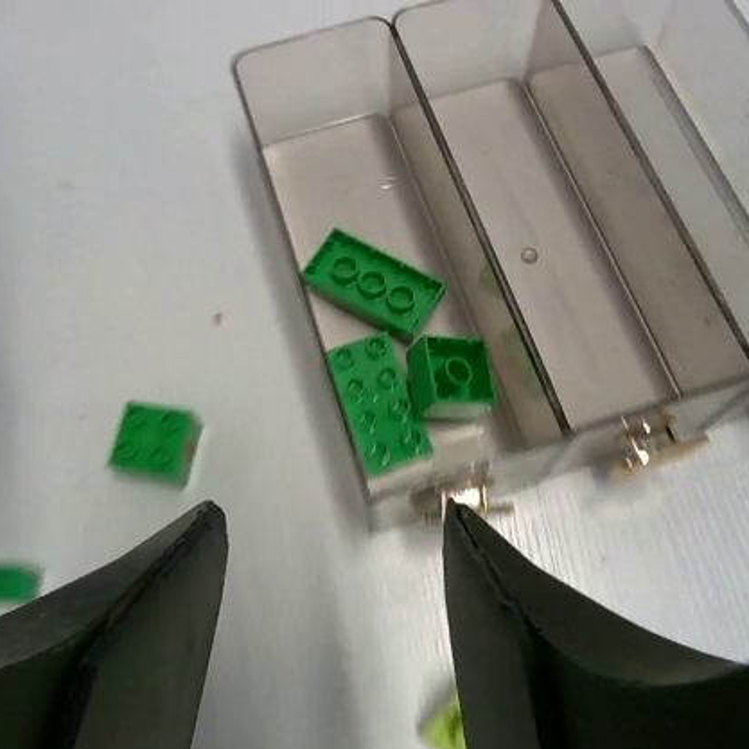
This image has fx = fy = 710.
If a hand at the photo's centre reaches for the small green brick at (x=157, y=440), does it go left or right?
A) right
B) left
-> B) left
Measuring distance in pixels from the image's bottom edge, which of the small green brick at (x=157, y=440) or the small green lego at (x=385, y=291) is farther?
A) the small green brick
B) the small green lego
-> B) the small green lego
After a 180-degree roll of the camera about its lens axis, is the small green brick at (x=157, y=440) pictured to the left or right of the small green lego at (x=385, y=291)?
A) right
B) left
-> A) right
